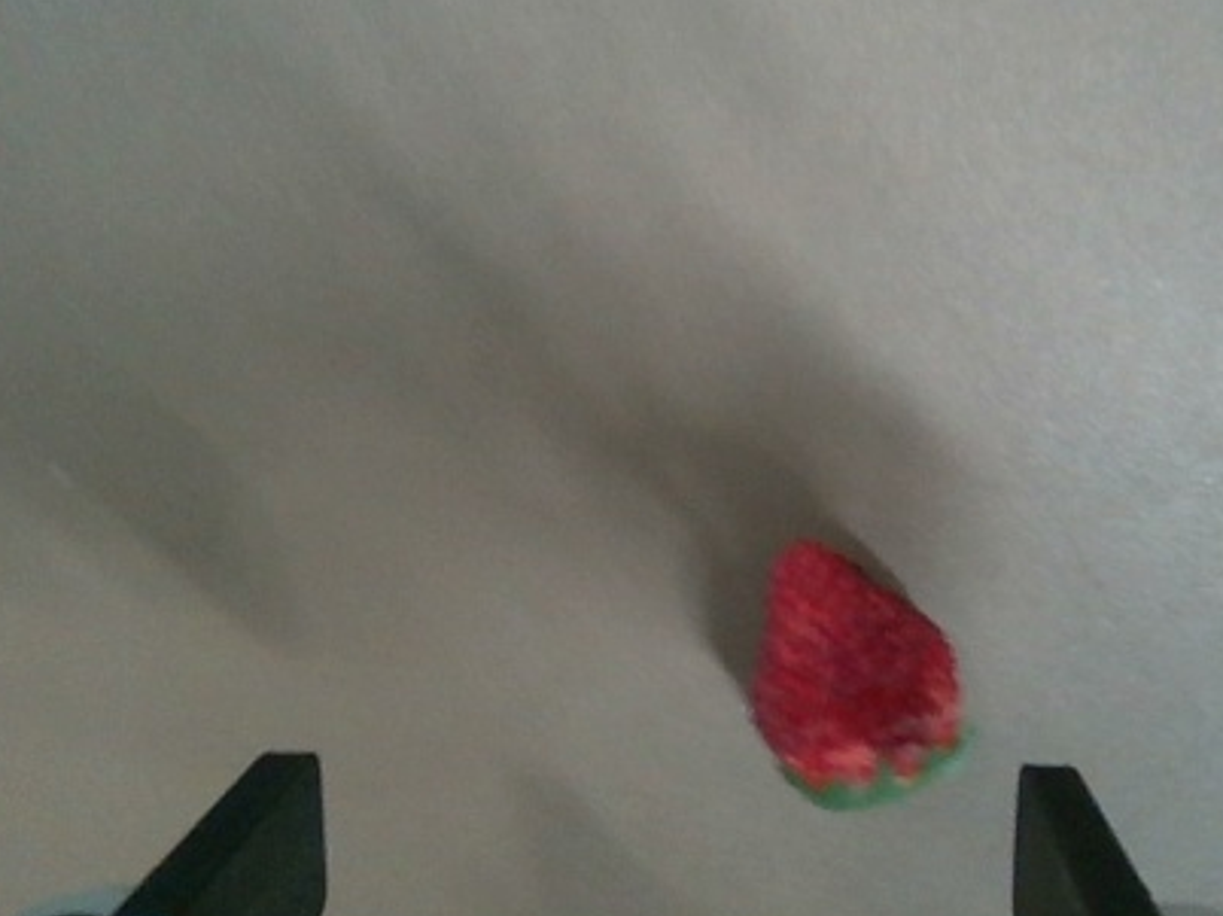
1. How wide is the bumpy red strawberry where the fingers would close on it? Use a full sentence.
The bumpy red strawberry is approximately 2.9 cm in width.
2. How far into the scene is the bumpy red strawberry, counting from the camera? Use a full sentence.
The range from the camera to the bumpy red strawberry is 16.7 cm.
